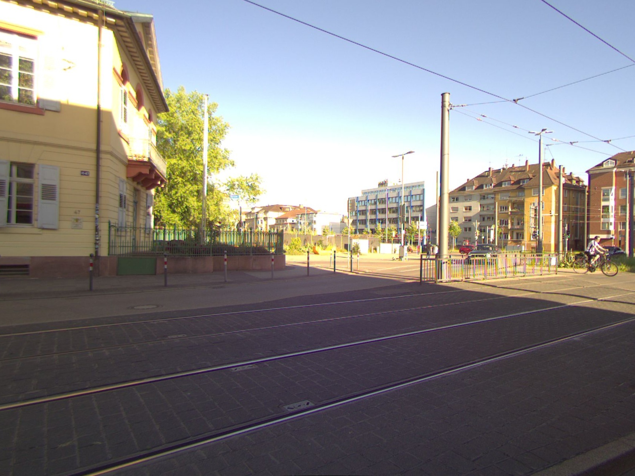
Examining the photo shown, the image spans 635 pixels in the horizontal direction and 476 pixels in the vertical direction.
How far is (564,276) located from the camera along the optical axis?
51.4 feet

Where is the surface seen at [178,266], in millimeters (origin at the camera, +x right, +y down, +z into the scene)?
(-5426, 1084, 15495)

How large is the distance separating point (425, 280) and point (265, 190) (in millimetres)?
51014

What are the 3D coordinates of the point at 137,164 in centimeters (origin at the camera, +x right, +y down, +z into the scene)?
(-751, -297, 1665)

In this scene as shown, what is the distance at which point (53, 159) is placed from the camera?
13.4 meters

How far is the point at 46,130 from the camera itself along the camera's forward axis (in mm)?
13282

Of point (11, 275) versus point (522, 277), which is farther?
point (522, 277)

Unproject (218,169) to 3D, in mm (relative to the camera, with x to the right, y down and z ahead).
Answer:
(-13233, -8814, 52721)

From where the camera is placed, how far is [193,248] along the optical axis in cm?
1630

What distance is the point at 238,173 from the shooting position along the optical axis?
196 feet

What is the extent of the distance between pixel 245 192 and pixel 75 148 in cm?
4564

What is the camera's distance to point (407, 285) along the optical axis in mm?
11624

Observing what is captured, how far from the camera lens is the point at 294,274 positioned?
1560cm

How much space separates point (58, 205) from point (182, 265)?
14.8ft

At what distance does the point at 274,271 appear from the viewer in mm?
16265

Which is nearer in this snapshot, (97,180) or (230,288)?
(230,288)

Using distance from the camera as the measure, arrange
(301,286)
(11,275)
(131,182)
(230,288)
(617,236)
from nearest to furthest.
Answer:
1. (230,288)
2. (301,286)
3. (11,275)
4. (131,182)
5. (617,236)

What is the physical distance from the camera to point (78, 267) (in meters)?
13.8

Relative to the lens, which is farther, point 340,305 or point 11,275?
point 11,275

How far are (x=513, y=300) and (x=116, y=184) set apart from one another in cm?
1443

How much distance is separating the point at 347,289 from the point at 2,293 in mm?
8614

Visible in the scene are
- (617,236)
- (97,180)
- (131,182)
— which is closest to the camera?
(97,180)

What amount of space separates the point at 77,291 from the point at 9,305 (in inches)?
86.8
